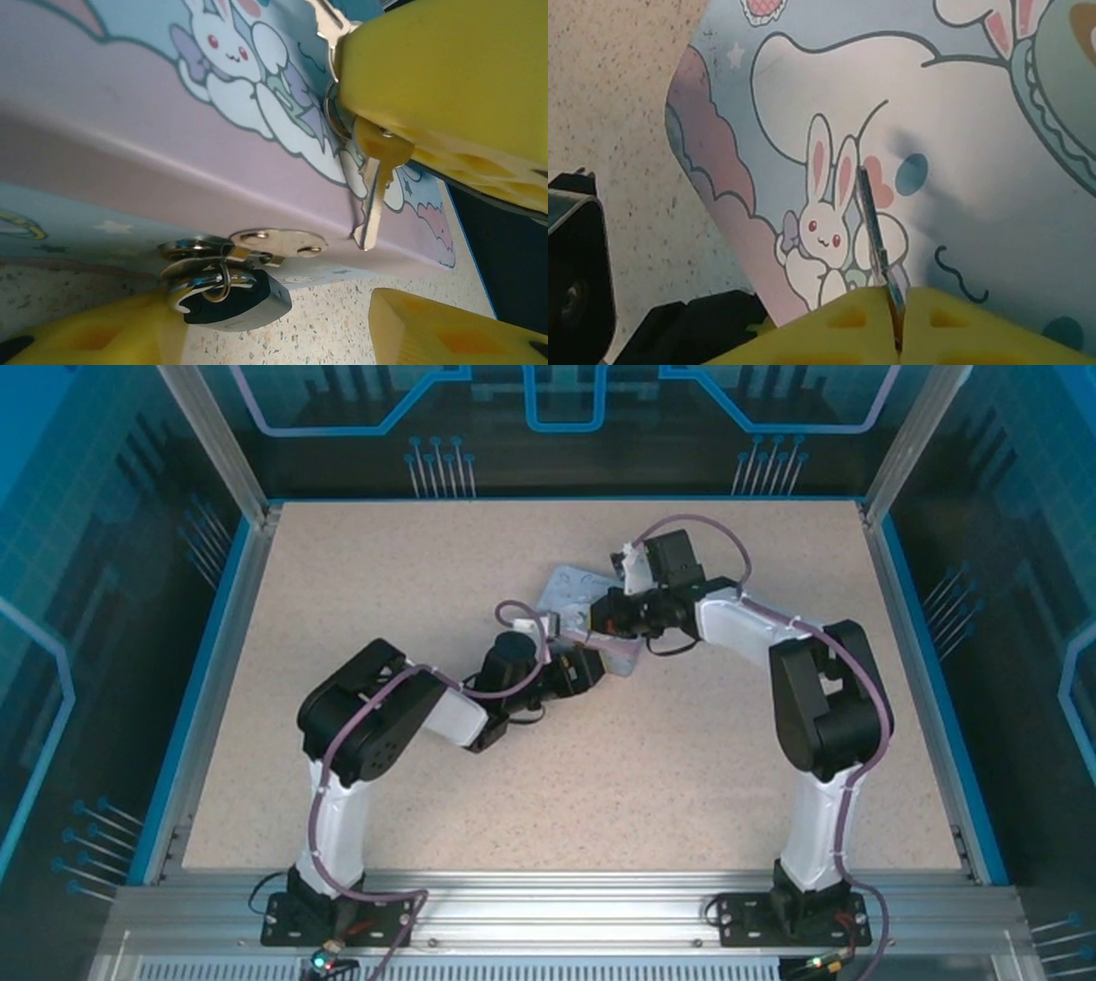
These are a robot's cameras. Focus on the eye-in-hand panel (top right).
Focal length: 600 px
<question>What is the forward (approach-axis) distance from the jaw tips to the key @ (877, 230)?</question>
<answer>1.4 cm</answer>
